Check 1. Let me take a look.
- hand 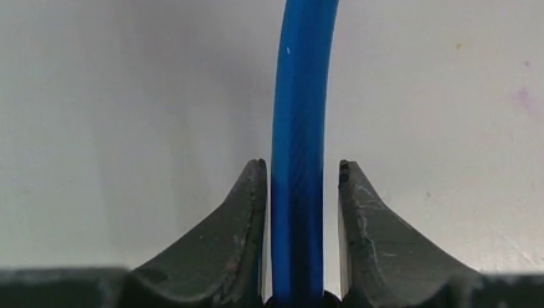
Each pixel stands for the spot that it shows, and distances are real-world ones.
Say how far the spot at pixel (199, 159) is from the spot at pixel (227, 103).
0.020 meters
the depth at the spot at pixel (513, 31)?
0.165 meters
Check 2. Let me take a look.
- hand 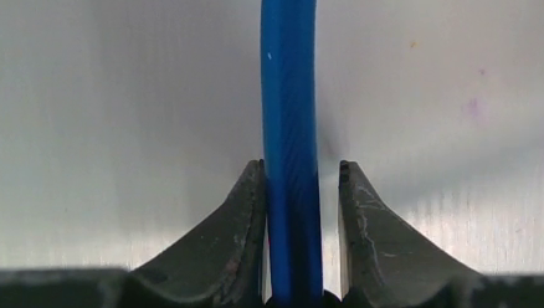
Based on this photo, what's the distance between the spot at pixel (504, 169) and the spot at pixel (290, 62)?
0.088 meters
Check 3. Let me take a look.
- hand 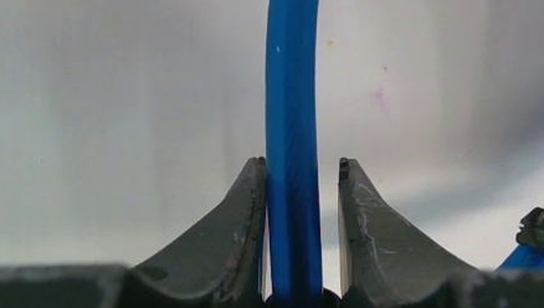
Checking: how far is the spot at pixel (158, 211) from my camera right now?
0.186 meters
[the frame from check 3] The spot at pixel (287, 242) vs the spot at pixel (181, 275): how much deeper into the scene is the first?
0.049 meters
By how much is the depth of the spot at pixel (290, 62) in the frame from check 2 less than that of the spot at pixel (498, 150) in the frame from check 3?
0.100 meters
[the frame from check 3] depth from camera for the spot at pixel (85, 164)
0.181 meters
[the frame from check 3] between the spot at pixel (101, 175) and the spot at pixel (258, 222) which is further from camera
The spot at pixel (101, 175)
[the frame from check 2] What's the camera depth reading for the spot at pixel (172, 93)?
0.143 meters
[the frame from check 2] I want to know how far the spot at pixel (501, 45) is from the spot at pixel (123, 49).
0.106 meters
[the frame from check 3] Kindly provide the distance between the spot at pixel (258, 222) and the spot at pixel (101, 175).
0.090 meters
